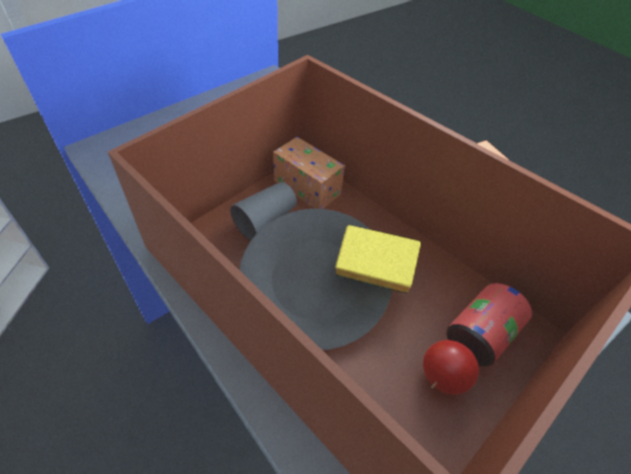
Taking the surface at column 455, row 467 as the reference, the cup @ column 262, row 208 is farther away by 0.177 metres.
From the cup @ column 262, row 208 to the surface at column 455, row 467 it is 0.469 metres.
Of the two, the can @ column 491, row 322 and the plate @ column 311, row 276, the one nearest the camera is the can.
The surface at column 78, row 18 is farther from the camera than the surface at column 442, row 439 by 0.206 metres.
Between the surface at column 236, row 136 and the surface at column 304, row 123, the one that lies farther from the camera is the surface at column 304, row 123.
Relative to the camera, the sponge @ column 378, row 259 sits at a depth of 0.665 metres.
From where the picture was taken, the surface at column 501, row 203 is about 0.658 metres away.
